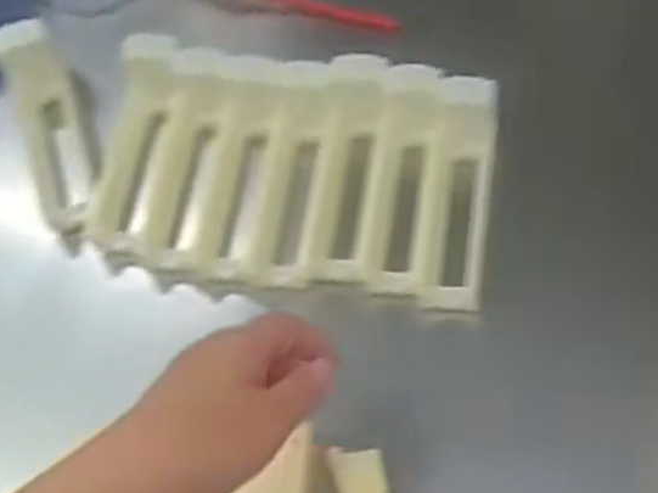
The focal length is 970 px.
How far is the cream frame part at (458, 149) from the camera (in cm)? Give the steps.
Opposite edges: (473, 76), (447, 311)
Real size ≈ 14.6 cm
Size in the image = √((473 − 447)² + (311 − 76)²) = 236 px
Depth = focal length × real size / size in the image = 970 × 14.6 / 236 = 60.0 cm
